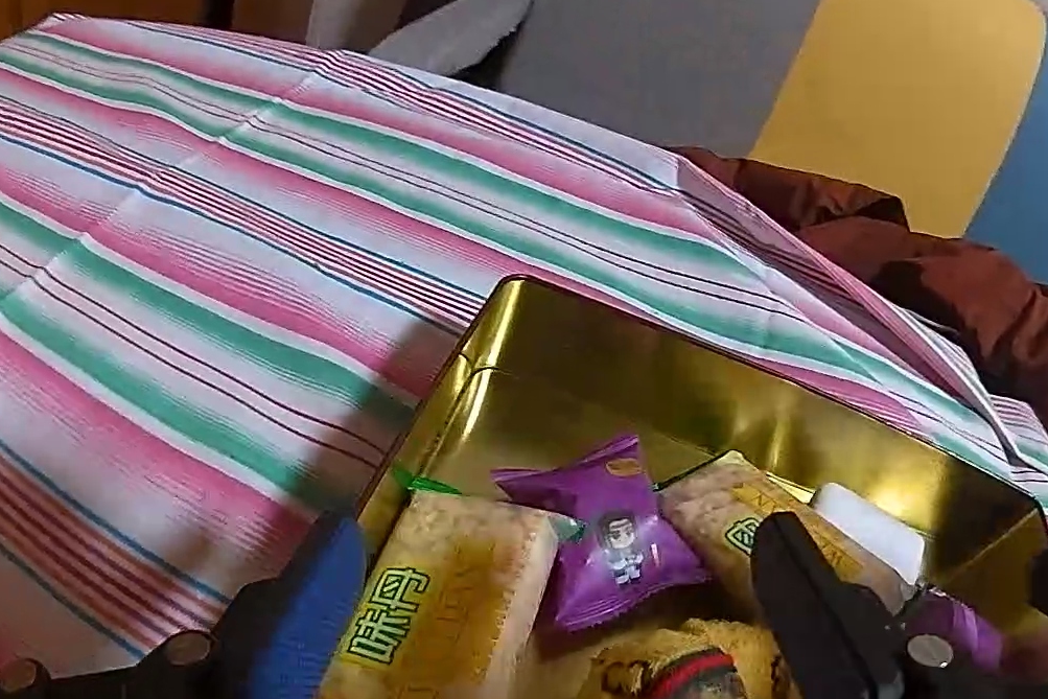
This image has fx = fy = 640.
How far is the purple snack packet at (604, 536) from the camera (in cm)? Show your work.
Actual span: about 5.2 cm
Opposite edges: (574, 461), (633, 606)
Apparent span = sqrt((633 - 574)^2 + (606 - 461)^2) = 157 px
Distance from the camera = focal length * actual span / apparent span = 640 * 5.2 / 157 = 21.2 cm
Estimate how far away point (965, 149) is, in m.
0.807
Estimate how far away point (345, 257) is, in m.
0.293
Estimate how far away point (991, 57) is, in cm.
74.1
